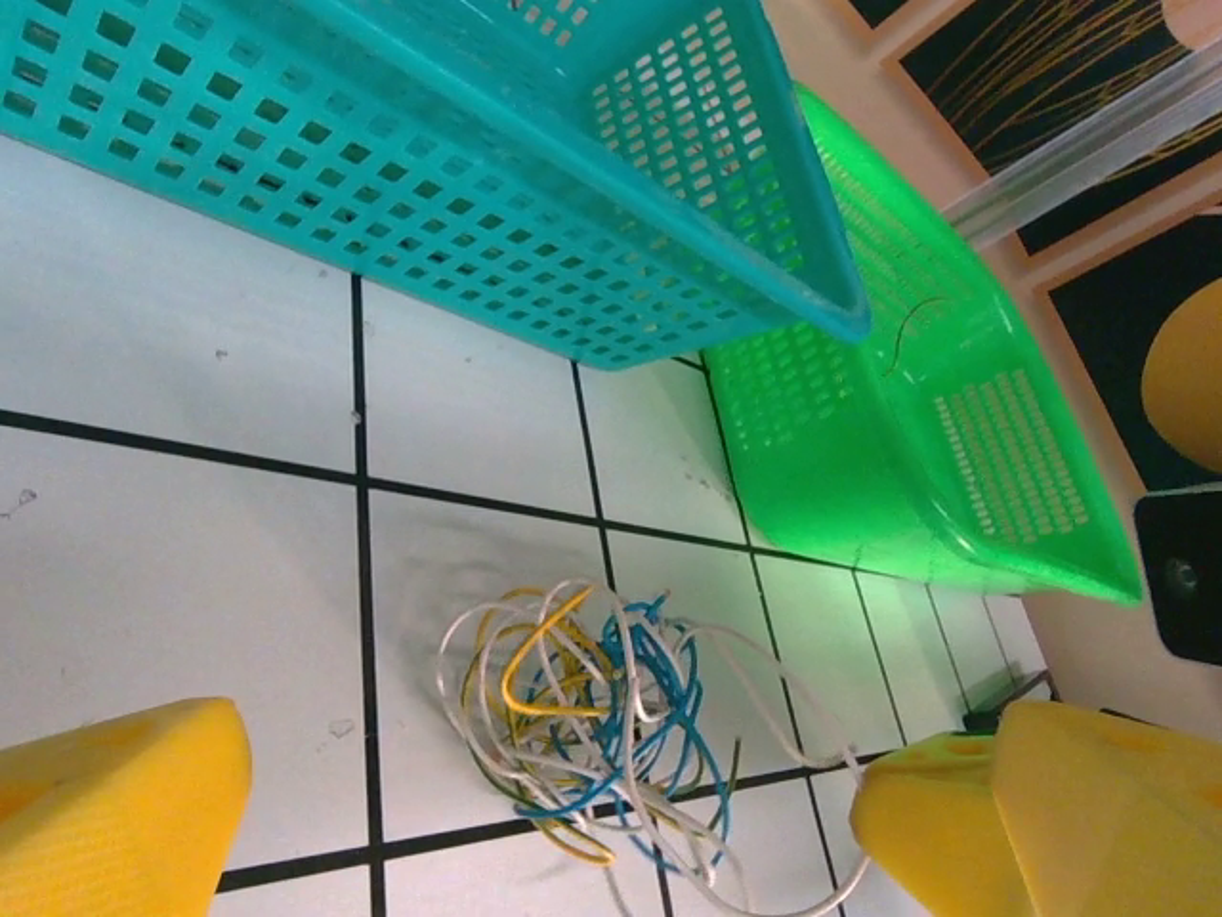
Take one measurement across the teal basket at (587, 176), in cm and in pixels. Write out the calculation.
Real size ≈ 25.2 cm
Edges: (132, 184), (827, 184)
Apparent size = 827 - 132 = 695 px
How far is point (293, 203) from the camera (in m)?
0.211
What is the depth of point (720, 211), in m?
0.334
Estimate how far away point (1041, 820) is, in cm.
8.5
